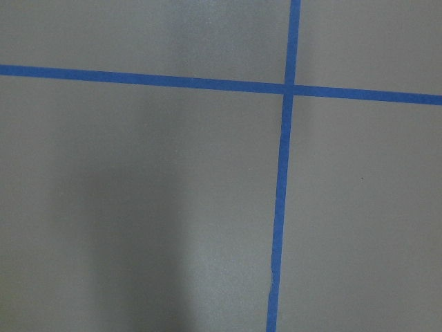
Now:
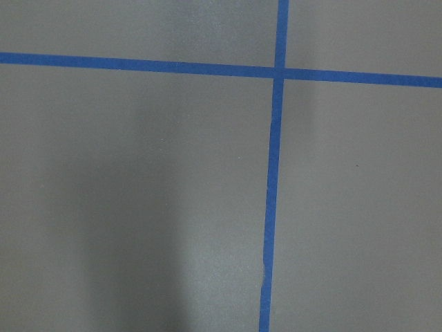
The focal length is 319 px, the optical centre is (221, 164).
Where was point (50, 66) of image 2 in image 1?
[72, 79]
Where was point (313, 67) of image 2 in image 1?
[321, 84]
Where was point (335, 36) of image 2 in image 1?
[342, 55]
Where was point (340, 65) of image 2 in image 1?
[347, 82]
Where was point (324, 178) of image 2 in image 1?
[330, 190]
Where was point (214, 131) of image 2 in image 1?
[226, 144]
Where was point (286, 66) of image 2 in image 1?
[295, 83]
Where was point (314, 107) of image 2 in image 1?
[322, 122]
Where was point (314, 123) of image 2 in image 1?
[321, 137]
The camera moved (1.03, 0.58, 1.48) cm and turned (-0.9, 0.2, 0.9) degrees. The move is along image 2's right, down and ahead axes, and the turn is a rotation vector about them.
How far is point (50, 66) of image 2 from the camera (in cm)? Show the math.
Match in image 1: (72, 79)
Lens distortion: small
Corrected for the turn = (72, 79) rotated by (0.9, -0.2, -0.9) degrees = (69, 76)
Parallax in x = 69 - 50 = 19 px
Pixels from centre = 69 - 221 = -152 px
Depth = (focal length × move right - pixels from centre × move ahead) / parallax = (319 × 1.03 - (-152) × 1.48) / 19 = (328.57 - (-224.96)) / 19 = 553.53 / 19 = 29.1 cm
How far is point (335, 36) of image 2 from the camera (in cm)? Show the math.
Match in image 1: (342, 55)
Lens distortion: small
Corrected for the turn = (342, 55) rotated by (0.9, -0.2, -0.9) degrees = (340, 48)
Parallax in y = 48 - 36 = 12 px
Pixels from centre = 48 - 164 = -116 px
Depth = (focal length × move down - pixels from centre × move ahead) / parallax = (319 × 0.58 - (-116) × 1.48) / 12 = (185.02 - (-171.68)) / 12 = 356.7 / 12 = 29.7 cm
